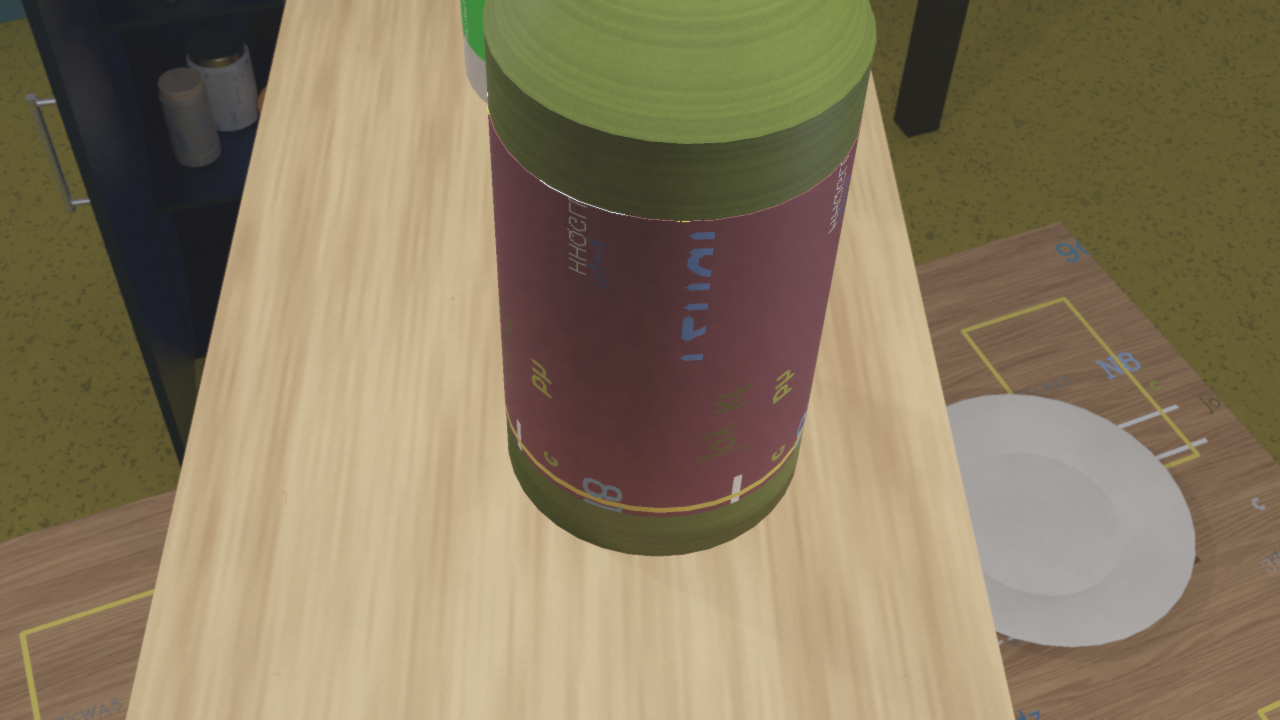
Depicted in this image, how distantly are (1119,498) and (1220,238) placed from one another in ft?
5.606

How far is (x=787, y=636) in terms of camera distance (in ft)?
0.995

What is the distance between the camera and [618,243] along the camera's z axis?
0.808 ft

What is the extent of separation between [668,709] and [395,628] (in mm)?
60

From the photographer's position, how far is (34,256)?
2.370 metres

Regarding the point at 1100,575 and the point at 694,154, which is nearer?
the point at 694,154

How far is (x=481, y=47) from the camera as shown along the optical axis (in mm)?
402

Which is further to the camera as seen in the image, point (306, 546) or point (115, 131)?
point (115, 131)

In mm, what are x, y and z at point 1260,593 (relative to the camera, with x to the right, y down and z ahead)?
(395, 148, 917)

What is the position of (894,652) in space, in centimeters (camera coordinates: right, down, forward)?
(5.3, 6.1, 30.1)

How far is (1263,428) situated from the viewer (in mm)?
2212

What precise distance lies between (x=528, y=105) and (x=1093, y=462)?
812mm

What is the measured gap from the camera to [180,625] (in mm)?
300

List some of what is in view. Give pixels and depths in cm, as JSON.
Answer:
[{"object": "plate", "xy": [1069, 521], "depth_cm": 94.4}]

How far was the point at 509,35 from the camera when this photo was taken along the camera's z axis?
23.8 cm

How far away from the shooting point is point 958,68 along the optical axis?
109.71 inches

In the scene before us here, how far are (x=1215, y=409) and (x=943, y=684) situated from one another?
79.9 cm
